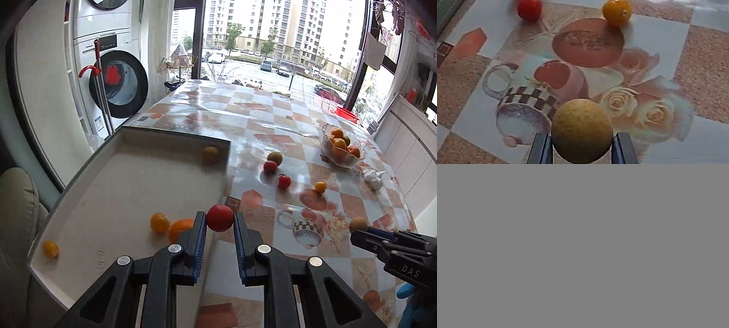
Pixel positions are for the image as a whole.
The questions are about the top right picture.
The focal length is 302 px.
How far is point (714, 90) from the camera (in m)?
0.163
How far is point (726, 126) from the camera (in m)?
0.149
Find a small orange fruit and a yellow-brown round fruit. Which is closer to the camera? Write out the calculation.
Small orange fruit: pixel (616, 10), depth ~ 19.7 cm
Yellow-brown round fruit: pixel (582, 131), depth ~ 11.1 cm
Compare the depths: 11.1 < 19.7
Closer to the camera: yellow-brown round fruit
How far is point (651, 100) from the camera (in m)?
0.171
